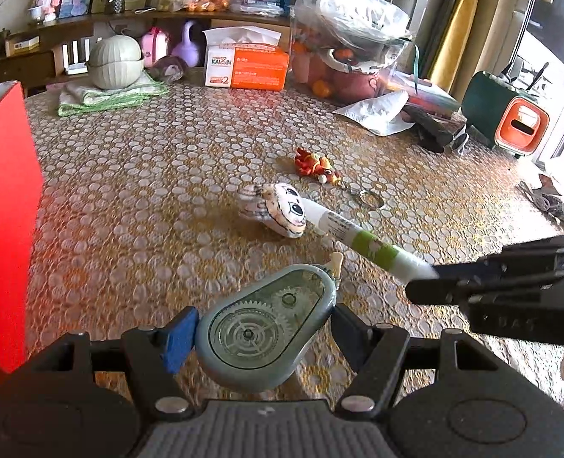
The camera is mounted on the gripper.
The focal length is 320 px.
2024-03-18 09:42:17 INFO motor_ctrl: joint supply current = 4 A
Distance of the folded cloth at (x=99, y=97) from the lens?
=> Estimated at 14.6 inches.
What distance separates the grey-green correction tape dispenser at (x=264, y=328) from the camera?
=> Looks like 5.5 inches.
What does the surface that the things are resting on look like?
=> It is a brownish tabletop covered in a pattern of small, pebble-like shapes.
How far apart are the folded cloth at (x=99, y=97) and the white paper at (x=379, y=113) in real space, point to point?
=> It's about 16.8 inches.
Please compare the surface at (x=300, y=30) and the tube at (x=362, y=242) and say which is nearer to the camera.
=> The tube at (x=362, y=242) is the nearer one.
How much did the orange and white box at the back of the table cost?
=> The photo can't show that.
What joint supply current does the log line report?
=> 4 A
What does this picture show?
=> A black gripper with blue-tipped fingers is around a grey-green dispenser on a cluttered table, while another black gripper at the right holds a white and green tube.
